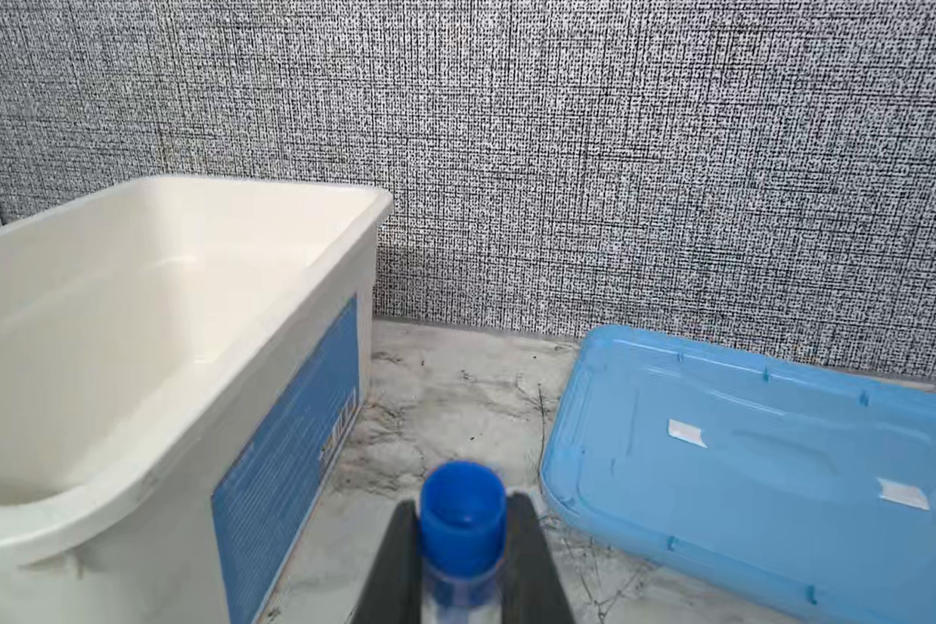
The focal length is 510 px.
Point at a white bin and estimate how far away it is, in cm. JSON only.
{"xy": [50, 420], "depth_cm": 35.5}
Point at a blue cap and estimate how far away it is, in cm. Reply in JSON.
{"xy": [463, 492], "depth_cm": 9.1}
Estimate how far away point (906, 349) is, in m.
0.51
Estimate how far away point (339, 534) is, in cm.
33.2
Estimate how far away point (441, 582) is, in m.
0.09
